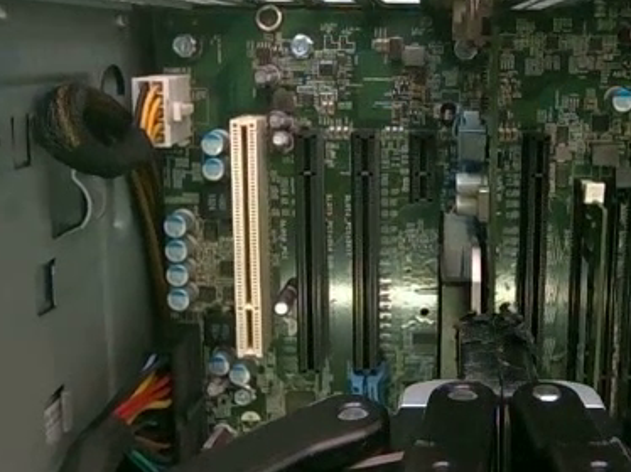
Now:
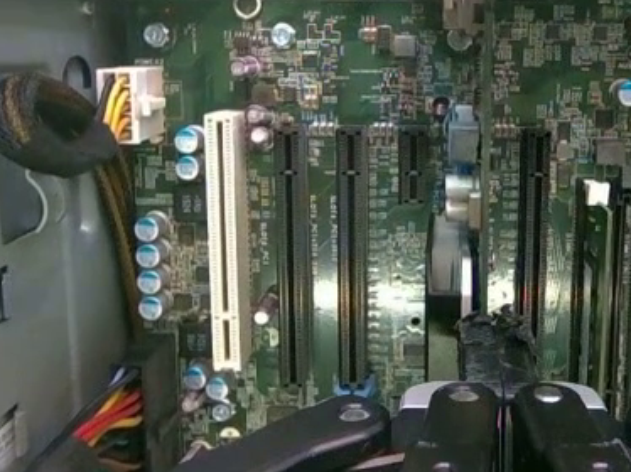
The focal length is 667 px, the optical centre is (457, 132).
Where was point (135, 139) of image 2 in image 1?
[167, 142]
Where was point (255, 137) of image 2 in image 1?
[276, 140]
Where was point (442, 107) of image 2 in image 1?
[450, 112]
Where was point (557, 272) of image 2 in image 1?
[556, 265]
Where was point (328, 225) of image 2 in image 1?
[342, 222]
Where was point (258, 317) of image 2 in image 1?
[279, 308]
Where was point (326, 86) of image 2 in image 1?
[341, 93]
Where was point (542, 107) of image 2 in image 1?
[542, 112]
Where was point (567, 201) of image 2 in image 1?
[565, 200]
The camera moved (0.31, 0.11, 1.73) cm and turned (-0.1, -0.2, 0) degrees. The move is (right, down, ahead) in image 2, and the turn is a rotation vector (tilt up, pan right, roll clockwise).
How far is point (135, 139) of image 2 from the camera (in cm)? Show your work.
Match in image 1: (167, 142)
Lens distortion: small
With the camera's turn undone = (167, 142) rotated by (0.1, 0.2, 0) degrees = (170, 141)
Disparity in x = 170 - 135 = 35 px
Pixels from centre = 170 - 457 = -287 px
Depth = (focal length * move right - pixels from centre * move ahead) / disparity = (667 * 0.31 - (-287) * 1.73) / 35 = (206.77 - (-496.51)) / 35 = 703.28 / 35 = 20.1 cm
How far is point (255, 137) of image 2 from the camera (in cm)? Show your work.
Match in image 1: (276, 140)
Lens distortion: small
With the camera's turn undone = (276, 140) rotated by (0.1, 0.2, 0) degrees = (279, 139)
Disparity in x = 279 - 255 = 24 px
Pixels from centre = 279 - 457 = -178 px
Depth = (focal length * move right - pixels from centre * move ahead) / disparity = (667 * 0.31 - (-178) * 1.73) / 24 = (206.77 - (-307.94)) / 24 = 514.71 / 24 = 21.4 cm
